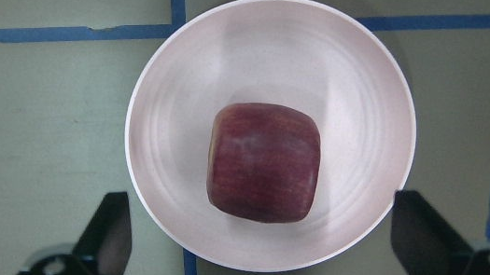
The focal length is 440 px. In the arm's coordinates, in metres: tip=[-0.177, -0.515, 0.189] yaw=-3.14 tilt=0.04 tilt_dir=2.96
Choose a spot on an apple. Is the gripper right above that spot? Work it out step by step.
Apple: at (265, 144)
Going straight down, the gripper lands at: (246, 129)
Error right in the picture ~ 0.011 m
Error up in the picture ~ -0.007 m
Picture right, in the arm's axes = (cos(yaw), sin(yaw)) = (cos(-3.14), sin(-3.14)) = (-1.000, -0.002)
Picture up, in the arm's axes = (-sin(yaw), cos(yaw)) = (0.002, -1.000)
Move = error right * picture right + error up * picture up = 0.011 * (-1.000, -0.002) + (-0.007) * (0.002, -1.000) = (-0.011, 0.007) m
Target = tip + move = (-0.177, -0.515) + (-0.011, 0.007) = (-0.188, -0.508) m
Length of the move = sqrt((-0.011)**2 + 0.007**2) = 0.013 m
Lined up (within 0.02 m)? 0.013 < 0.02, so yes
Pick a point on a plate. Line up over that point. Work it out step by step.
Plate: at (288, 51)
Going straight down, the gripper lands at: (246, 129)
Error right in the picture ~ 0.033 m
Error up in the picture ~ 0.038 m
Picture right, in the arm's axes = (cos(yaw), sin(yaw)) = (cos(-3.14), sin(-3.14)) = (-1.000, -0.002)
Picture up, in the arm's axes = (-sin(yaw), cos(yaw)) = (0.002, -1.000)
Move = error right * picture right + error up * picture up = 0.033 * (-1.000, -0.002) + 0.038 * (0.002, -1.000) = (-0.033, -0.038) m
Target = tip + move = (-0.177, -0.515) + (-0.033, -0.038) = (-0.210, -0.553) m
Length of the move = sqrt((-0.033)**2 + (-0.038)**2) = 0.050 m
Lined up already (within 0.02 m)? 0.050 >= 0.02, so no
